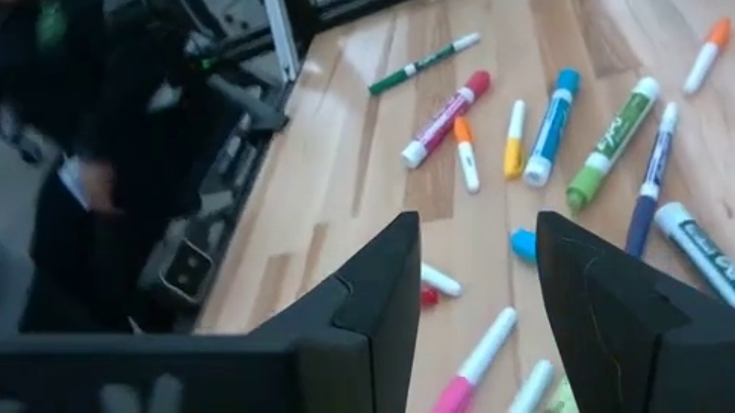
To increase the gap between the blue marker at pixel (539, 170) and the orange marker at pixel (717, 41) by moving only the blue marker at pixel (539, 170), do I sweep it right or left in the image?
Left.
Would it be wrong to say the gripper is to the left of the orange marker at pixel (717, 41) in the wrist camera image?
No.
Which of the blue marker at pixel (539, 170) or the orange marker at pixel (717, 41) would a wiper moving upward from the image's bottom border reach sooner?
The blue marker.
